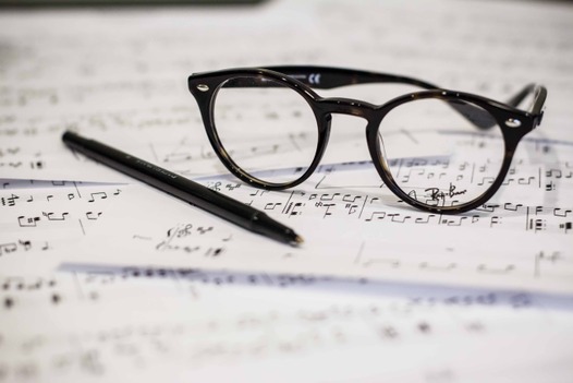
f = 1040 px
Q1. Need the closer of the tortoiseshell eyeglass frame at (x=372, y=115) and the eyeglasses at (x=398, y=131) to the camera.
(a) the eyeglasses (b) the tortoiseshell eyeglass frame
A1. (b)

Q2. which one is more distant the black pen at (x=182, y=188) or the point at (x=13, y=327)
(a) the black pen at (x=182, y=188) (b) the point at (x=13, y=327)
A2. (a)

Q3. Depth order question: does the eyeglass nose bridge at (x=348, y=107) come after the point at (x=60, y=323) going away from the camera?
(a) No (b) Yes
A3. (b)

